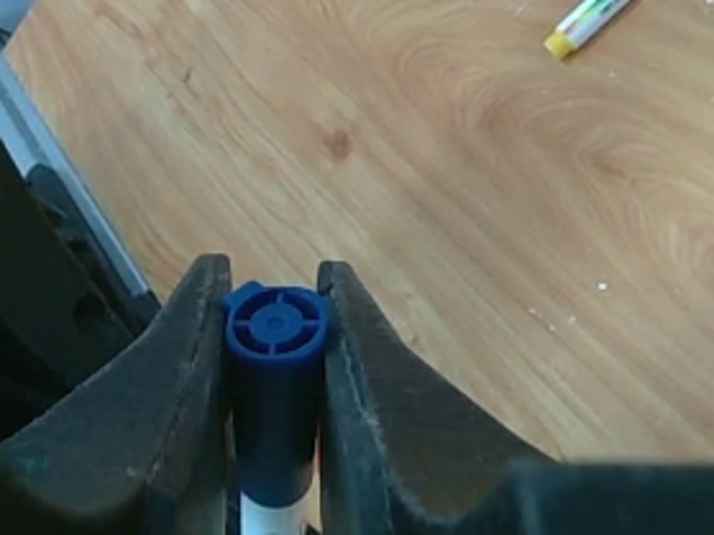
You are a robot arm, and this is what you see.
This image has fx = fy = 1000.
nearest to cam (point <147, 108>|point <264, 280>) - Point <264, 280>.
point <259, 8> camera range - 494 millimetres.
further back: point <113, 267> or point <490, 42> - Point <113, 267>.
